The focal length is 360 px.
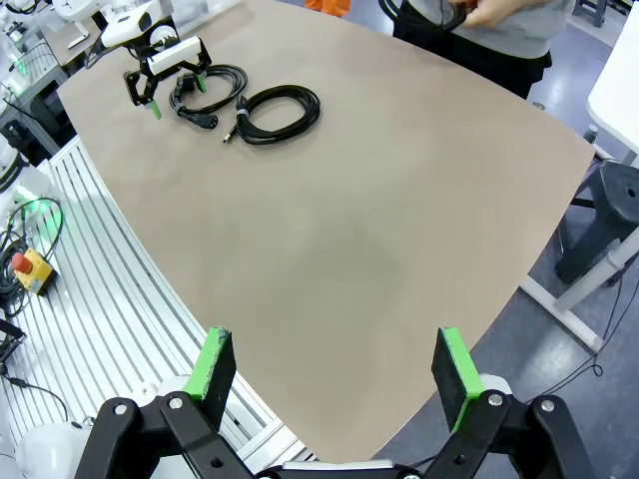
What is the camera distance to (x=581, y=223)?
130.8 centimetres

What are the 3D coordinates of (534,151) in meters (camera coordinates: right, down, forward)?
(0.316, -0.141, 0.458)

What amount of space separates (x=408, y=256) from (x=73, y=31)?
2455 millimetres

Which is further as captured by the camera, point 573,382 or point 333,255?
point 573,382

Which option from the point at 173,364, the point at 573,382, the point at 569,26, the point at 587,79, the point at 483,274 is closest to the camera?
the point at 483,274

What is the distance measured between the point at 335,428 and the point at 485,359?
101.2 cm

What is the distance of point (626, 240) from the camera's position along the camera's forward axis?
707 millimetres

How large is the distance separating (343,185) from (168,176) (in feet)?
0.912

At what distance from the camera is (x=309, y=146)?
50.9cm

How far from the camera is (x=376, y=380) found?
1.143 feet

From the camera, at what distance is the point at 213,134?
0.553 m

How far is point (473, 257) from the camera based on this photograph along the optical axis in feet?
1.298

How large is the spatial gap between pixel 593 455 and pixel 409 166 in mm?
1316

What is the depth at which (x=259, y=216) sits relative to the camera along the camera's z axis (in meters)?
0.462

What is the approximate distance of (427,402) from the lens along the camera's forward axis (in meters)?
1.128

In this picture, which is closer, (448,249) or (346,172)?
(448,249)

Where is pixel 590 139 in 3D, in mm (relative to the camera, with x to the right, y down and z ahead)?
(1343, -536, 1387)

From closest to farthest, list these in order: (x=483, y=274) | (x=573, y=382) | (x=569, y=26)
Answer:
(x=483, y=274) → (x=573, y=382) → (x=569, y=26)

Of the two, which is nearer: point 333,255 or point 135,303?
point 333,255

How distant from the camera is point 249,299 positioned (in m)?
0.409

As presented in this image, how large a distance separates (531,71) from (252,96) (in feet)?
1.906

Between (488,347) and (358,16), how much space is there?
8.049ft

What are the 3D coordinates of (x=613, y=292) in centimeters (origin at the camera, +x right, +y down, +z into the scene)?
(121.8, 19.5, 114.3)
